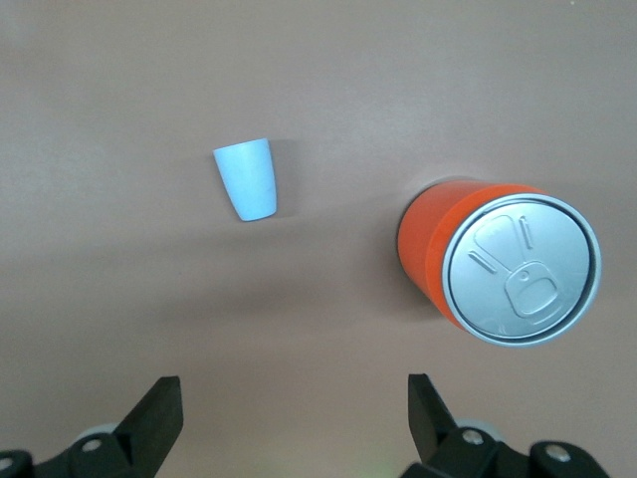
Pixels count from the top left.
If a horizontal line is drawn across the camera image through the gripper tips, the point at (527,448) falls below it.
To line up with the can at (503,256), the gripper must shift right.
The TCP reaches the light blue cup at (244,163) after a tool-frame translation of 8.9 centimeters to the left, 12.1 centimeters up and 37.3 centimeters forward.
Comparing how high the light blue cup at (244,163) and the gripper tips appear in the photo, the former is higher.
